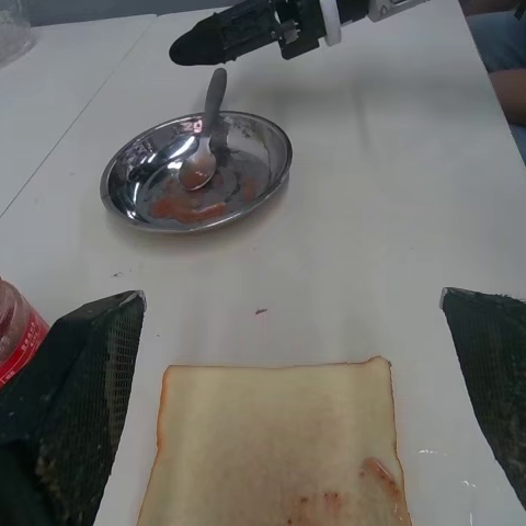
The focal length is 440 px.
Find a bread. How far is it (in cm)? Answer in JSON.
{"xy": [292, 446], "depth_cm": 18.2}
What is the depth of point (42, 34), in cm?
64.6
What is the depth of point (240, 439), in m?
0.187
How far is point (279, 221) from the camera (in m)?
0.292
